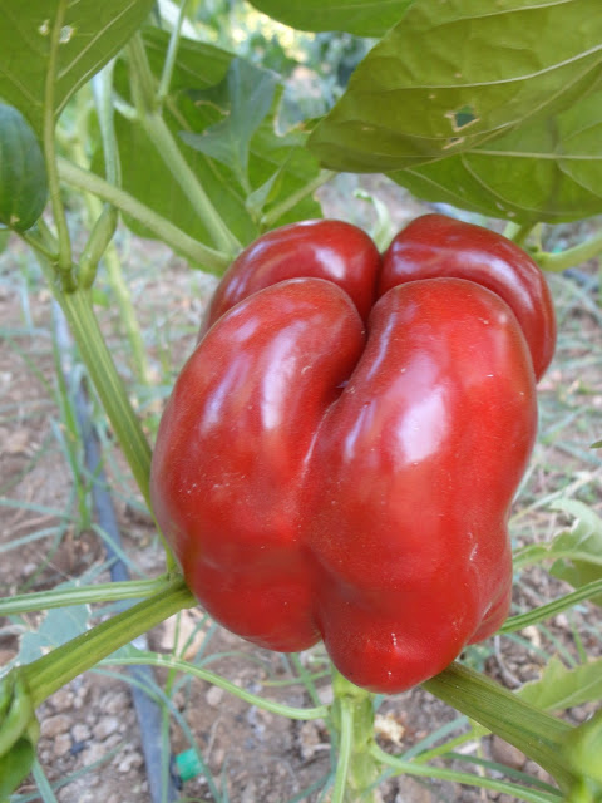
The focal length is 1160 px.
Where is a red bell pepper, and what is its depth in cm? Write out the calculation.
Pixel: (346, 458)
Opposite edges: (324, 221), (369, 688)
Span in pixels = √((369 − 324)² + (688 − 221)²) = 469 px
Actual span ≈ 10.0 cm
Distance from the camera = focal length × actual span / span in pixels = 1160 × 10.0 / 469 = 24.7 cm
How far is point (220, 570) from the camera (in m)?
0.255
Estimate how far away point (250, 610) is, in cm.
26.1
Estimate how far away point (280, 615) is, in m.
0.263
